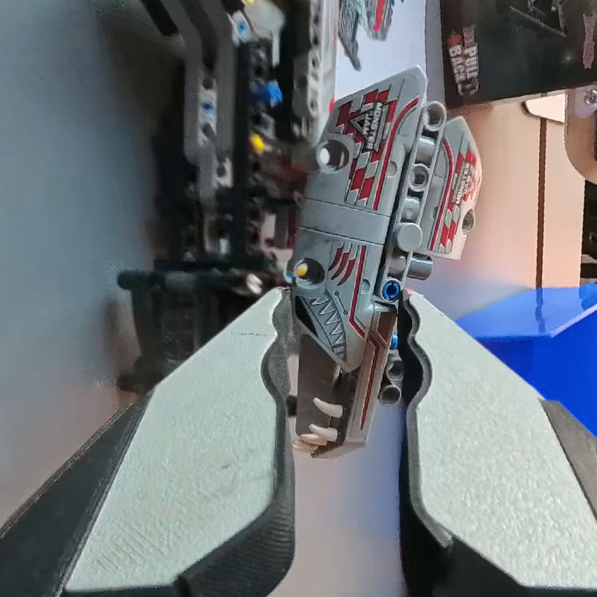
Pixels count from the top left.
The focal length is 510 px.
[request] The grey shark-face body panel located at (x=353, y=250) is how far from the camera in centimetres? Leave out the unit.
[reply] 14.4
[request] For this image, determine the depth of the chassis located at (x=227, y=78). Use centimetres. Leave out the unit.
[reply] 18.9
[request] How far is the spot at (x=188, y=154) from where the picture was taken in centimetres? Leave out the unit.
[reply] 20.2
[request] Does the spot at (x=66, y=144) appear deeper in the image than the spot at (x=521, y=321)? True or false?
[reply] false
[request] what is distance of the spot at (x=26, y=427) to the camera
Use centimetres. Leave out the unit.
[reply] 19.2
